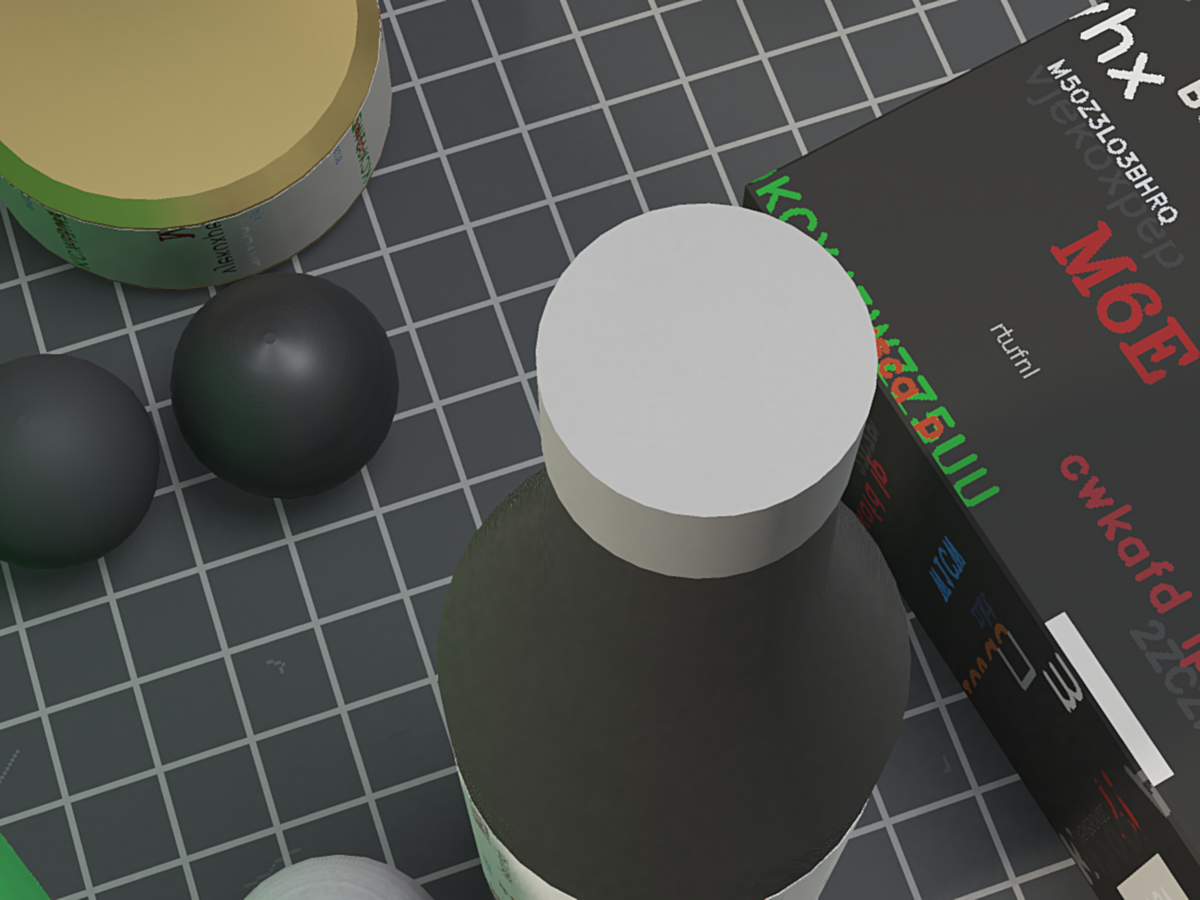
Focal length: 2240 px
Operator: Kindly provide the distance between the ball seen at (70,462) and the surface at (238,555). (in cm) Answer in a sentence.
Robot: Measured in 3D, the distance from the ball seen at (70,462) to the surface at (238,555) is 4.5 cm.
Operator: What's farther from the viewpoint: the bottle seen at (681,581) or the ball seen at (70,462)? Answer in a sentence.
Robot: When the bottle seen at (681,581) and the ball seen at (70,462) are compared by camera distance, the farther is the ball.
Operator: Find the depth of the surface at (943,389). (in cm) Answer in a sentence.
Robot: The surface at (943,389) appears at a camera distance of 38.0 cm.
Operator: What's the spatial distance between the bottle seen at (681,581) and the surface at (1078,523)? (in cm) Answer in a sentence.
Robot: The estimated distance from the surface at (1078,523) to the bottle seen at (681,581) is 17.6 cm.
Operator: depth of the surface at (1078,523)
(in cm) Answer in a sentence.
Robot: The camera depth at the surface at (1078,523) is 37.1 cm.
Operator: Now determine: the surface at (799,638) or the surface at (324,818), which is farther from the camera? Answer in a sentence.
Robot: Of the two, the surface at (799,638) and the surface at (324,818), the farther is the surface at (324,818).
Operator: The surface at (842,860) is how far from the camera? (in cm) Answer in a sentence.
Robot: The camera is separated from the surface at (842,860) by 41.2 cm.
